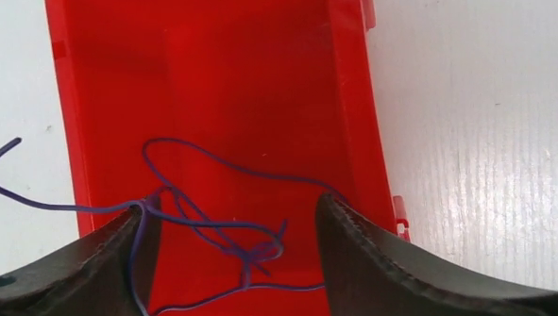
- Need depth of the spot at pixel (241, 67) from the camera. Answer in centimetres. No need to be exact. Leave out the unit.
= 21
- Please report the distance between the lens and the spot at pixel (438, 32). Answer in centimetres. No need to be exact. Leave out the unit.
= 19
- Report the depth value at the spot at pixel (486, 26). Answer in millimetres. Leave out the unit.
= 187
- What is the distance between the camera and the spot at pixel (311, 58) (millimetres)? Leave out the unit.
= 201
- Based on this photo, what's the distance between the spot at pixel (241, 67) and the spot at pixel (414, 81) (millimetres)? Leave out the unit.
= 85
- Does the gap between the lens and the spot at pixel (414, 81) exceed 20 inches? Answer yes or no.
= No.
